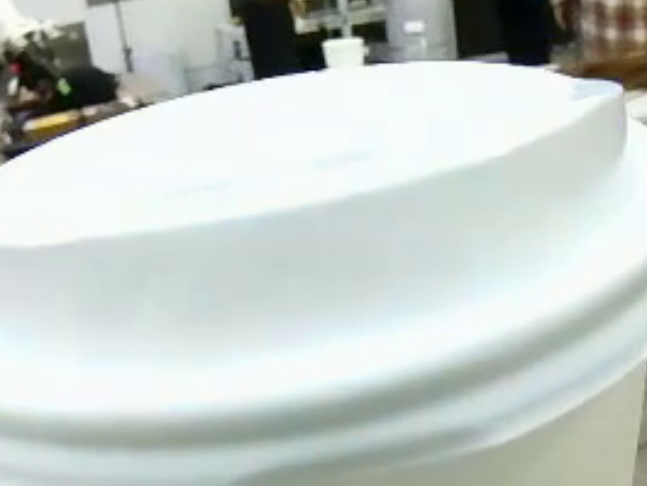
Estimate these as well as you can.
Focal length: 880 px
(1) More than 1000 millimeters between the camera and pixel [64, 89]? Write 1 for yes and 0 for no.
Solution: 1
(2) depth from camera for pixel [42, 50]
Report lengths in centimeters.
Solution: About 214.8 centimeters.
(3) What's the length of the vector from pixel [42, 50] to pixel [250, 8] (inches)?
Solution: About 89.3 inches.
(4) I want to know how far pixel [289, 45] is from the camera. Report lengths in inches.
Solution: About 174.4 inches.
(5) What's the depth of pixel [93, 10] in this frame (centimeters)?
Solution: About 602.6 centimeters.
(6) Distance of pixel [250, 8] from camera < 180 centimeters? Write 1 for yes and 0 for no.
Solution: 0
